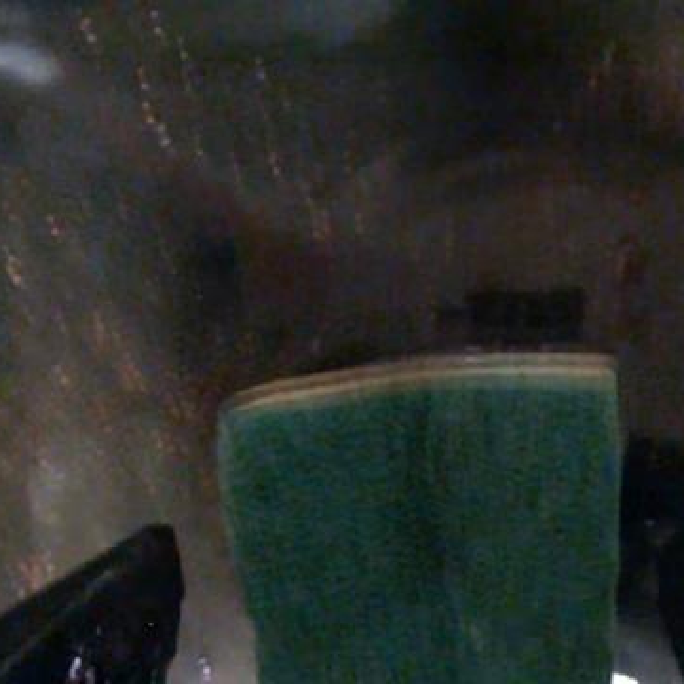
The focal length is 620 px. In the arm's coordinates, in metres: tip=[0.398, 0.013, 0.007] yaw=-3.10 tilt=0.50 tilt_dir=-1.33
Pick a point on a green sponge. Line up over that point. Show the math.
Green sponge: at (422, 472)
Spot straight below the gripper: (415, 561)
Error right in the image ≈ 0.001 m
Error up in the image ≈ 0.014 m
Image right, in the arm's axes = (cos(yaw), sin(yaw)) = (cos(-3.10), sin(-3.10)) = (-0.999, -0.042)
Image up, in the arm's axes = (-sin(yaw), cos(yaw)) = (0.042, -0.999)
Move = error right × image right + error up × image up = 0.001 × (-0.999, -0.042) + 0.014 × (0.042, -0.999) = (0.000, -0.014) m
Target = tip + move = (0.398, 0.013) + (0.000, -0.014) = (0.398, -0.001) m
Distance to move = √(0.000² + (-0.014)²) = 0.014 m
Lined up before the move (within 0.02 m)? 0.014 < 0.02, so yes
